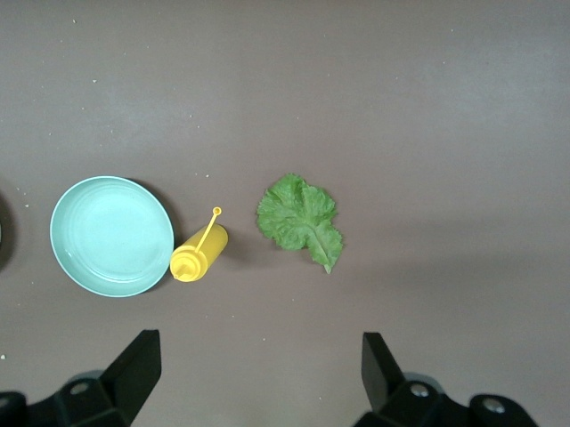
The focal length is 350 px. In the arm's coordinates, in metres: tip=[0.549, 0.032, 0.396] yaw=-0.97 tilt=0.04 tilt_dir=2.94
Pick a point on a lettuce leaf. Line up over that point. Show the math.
Lettuce leaf: at (296, 211)
Spot straight below the gripper: (285, 217)
Error right in the image ~ 0.017 m
Error up in the image ~ 0.010 m
Image right, in the arm's axes = (cos(yaw), sin(yaw)) = (cos(-0.97), sin(-0.97)) = (0.565, -0.825)
Image up, in the arm's axes = (-sin(yaw), cos(yaw)) = (0.825, 0.565)
Move = error right * image right + error up * image up = 0.017 * (0.565, -0.825) + 0.010 * (0.825, 0.565) = (0.018, -0.008) m
Target = tip + move = (0.549, 0.032) + (0.018, -0.008) = (0.567, 0.024) m
Distance to move = sqrt(0.018**2 + (-0.008)**2) = 0.01970 m
Lined up before the move (within 0.02 m)? 0.01970 < 0.02, so yes
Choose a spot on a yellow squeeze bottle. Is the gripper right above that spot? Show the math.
Yellow squeeze bottle: at (192, 258)
Spot straight below the gripper: (285, 217)
Error right in the image ~ -0.108 m
Error up in the image ~ -0.027 m
Image right, in the arm's axes = (cos(yaw), sin(yaw)) = (cos(-0.97), sin(-0.97)) = (0.565, -0.825)
Image up, in the arm's axes = (-sin(yaw), cos(yaw)) = (0.825, 0.565)
Move = error right * image right + error up * image up = -0.108 * (0.565, -0.825) + (-0.027) * (0.825, 0.565) = (-0.083, 0.074) m
Target = tip + move = (0.549, 0.032) + (-0.083, 0.074) = (0.466, 0.106) m
Distance to move = sqrt((-0.083)**2 + 0.074**2) = 0.111 m
Lined up (within 0.02 m)? 0.111 >= 0.02, so no
